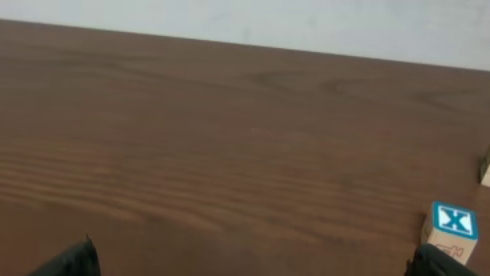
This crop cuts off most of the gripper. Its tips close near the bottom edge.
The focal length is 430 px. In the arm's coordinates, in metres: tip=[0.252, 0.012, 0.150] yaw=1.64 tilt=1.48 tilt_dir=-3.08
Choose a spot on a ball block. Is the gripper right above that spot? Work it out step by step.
Ball block: pixel (452, 232)
Going straight down, the gripper lands: below the image
Gap right in the image ≈ 0.146 m
Gap up in the image ≈ 0.144 m
Image right, in the arm's axes = (cos(yaw), sin(yaw)) = (cos(1.64), sin(1.64)) = (-0.069, 0.998)
Image up, in the arm's axes = (-sin(yaw), cos(yaw)) = (-0.998, -0.069)
Move = gap right · image right + gap up · image up = 0.146 · (-0.069, 0.998) + 0.144 · (-0.998, -0.069) = (-0.154, 0.136) m
New position = tip + move = (0.252, 0.012) + (-0.154, 0.136) = (0.098, 0.148) m
Length of the move = √((-0.154)² + 0.136²) = 0.205 m
Lined up (within 0.02 m)? 0.205 ≥ 0.02, so no
